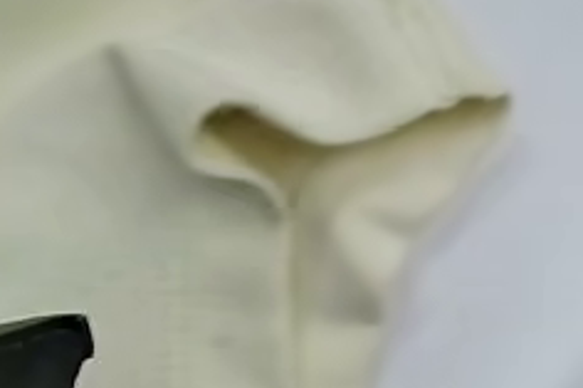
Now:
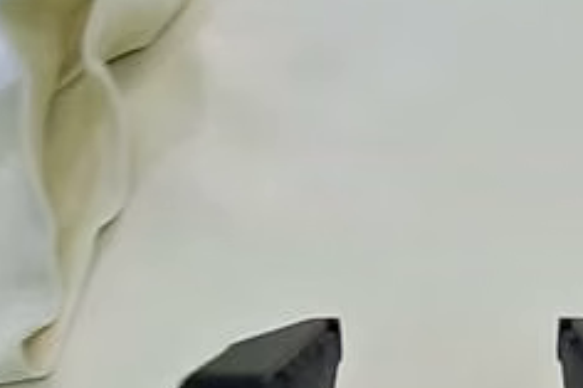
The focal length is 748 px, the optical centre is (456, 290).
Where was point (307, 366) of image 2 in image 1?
on the gripper
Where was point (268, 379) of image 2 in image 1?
on the gripper
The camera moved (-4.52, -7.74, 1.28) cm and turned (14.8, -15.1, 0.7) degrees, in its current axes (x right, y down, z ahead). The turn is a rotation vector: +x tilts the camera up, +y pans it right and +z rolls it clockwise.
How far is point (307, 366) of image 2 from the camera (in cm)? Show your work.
Match in image 1: it moves with the camera, so can't triangulate
Depth by eye ≈ 8.4 cm
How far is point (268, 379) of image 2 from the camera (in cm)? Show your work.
Match in image 1: it moves with the camera, so can't triangulate
Depth by eye ≈ 7.4 cm
